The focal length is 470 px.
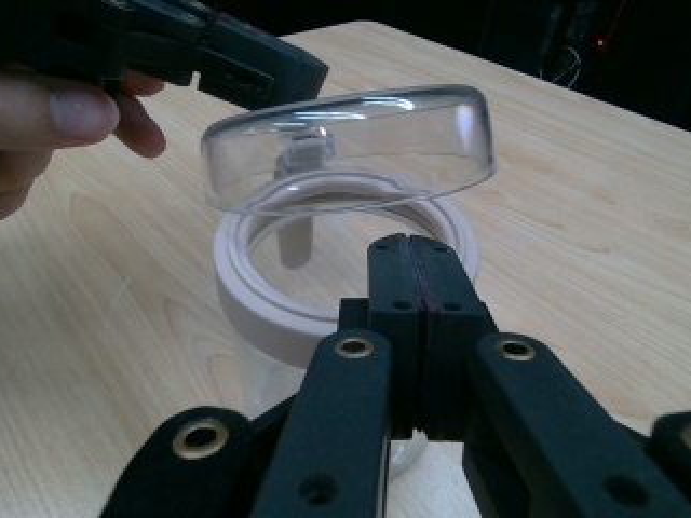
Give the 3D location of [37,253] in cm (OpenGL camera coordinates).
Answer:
(-17.3, 0.3, -27.1)

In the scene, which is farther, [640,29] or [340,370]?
[640,29]

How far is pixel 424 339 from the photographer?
82 millimetres

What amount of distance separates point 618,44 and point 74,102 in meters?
1.771

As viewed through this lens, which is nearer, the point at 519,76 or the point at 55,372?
the point at 55,372

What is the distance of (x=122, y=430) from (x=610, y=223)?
30.6 centimetres

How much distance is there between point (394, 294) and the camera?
0.086m

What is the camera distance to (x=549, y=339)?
23.1 centimetres

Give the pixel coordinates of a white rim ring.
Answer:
(268, 314)

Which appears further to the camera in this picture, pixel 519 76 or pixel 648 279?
pixel 519 76

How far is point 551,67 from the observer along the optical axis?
5.450 feet

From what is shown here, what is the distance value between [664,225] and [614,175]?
0.207ft

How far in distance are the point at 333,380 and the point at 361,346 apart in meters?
0.011

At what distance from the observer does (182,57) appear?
0.143 meters

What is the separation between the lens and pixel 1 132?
137mm

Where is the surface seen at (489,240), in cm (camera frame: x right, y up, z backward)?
(9.0, 1.1, -28.9)

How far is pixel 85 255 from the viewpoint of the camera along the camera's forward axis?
270mm

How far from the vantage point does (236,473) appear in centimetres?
5.3
